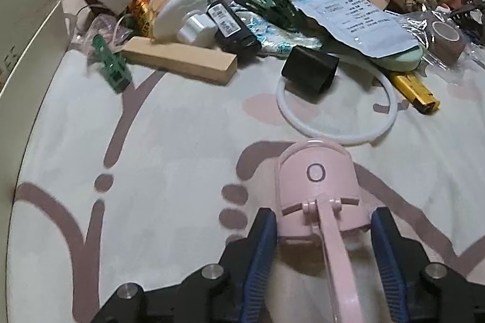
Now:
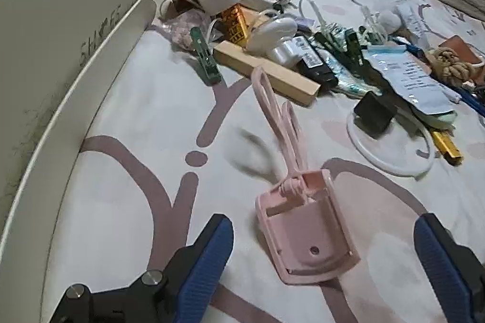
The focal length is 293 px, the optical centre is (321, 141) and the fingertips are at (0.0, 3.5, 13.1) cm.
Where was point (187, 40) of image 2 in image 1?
[94, 50]
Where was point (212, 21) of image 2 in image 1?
[119, 20]
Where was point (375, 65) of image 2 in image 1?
[310, 12]
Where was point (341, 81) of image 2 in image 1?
[266, 42]
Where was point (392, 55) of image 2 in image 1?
out of view
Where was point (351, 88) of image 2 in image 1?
[281, 47]
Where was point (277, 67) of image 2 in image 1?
[187, 48]
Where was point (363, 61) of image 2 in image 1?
[295, 11]
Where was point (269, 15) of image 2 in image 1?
out of view
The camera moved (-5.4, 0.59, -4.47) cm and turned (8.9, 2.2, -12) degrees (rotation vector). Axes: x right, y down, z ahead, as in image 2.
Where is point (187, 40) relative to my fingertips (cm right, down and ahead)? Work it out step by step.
In image 1: (94, 50)
Lens distortion: too large to triangulate
Depth by eye ≈ 22.5 cm
Right of the camera ≈ -11.6 cm
Down from the camera ≈ -8.9 cm
Offset = (right, down, depth) - fingertips = (-11.6, -8.9, 22.5) - (0.0, 3.5, 13.1) = (-11.6, -12.4, 9.4) cm
If I closed now, would that point be between the fingertips? no
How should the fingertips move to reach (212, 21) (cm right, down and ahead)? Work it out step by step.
In image 1: (119, 20)
Lens distortion: too large to triangulate
Depth by eye ≈ 23.8 cm
Right of the camera ≈ -9.8 cm
Down from the camera ≈ -11.0 cm
Offset = (right, down, depth) - fingertips = (-9.8, -11.0, 23.8) - (0.0, 3.5, 13.1) = (-9.8, -14.5, 10.7) cm
If I closed now, would that point be between the fingertips? no
